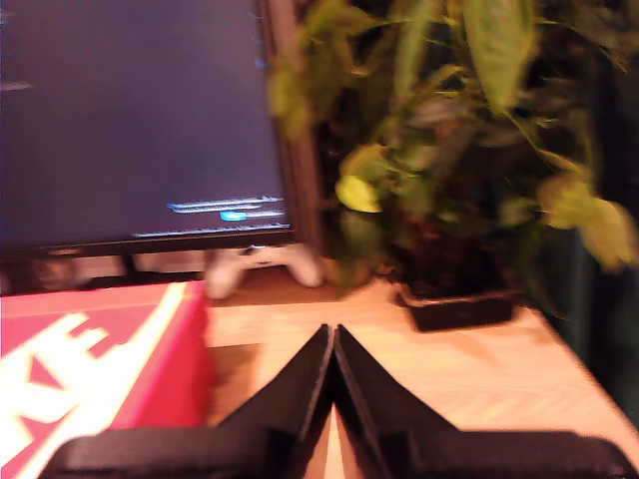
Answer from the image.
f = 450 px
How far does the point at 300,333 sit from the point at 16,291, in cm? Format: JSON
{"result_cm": 47}

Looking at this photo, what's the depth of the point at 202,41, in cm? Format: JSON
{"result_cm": 45}

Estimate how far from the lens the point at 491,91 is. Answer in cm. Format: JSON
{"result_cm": 24}

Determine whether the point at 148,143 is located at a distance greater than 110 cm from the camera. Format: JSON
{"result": false}

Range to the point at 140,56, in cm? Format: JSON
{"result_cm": 46}

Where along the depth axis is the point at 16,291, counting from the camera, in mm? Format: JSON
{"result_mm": 696}

